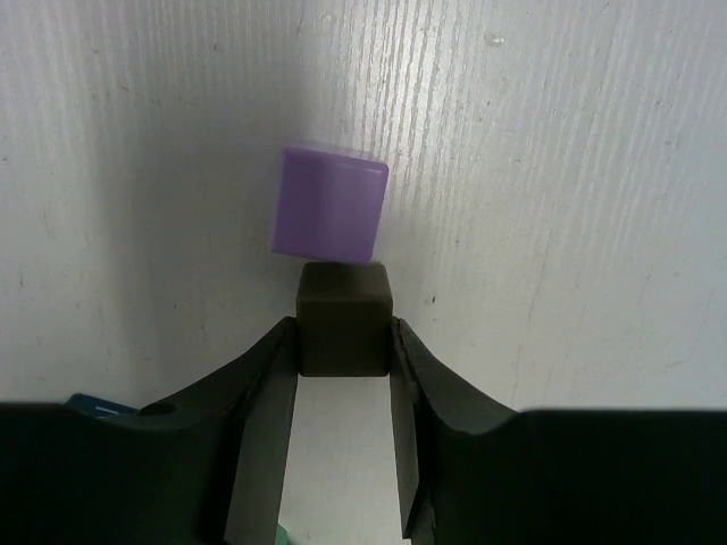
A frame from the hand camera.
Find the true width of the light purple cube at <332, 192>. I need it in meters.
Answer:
roughly 0.028 m
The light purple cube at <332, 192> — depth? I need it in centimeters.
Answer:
roughly 12.1 cm
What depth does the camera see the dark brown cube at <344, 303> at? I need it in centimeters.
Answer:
roughly 13.2 cm
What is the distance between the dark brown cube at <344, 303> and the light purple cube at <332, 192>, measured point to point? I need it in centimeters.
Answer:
roughly 3.3 cm
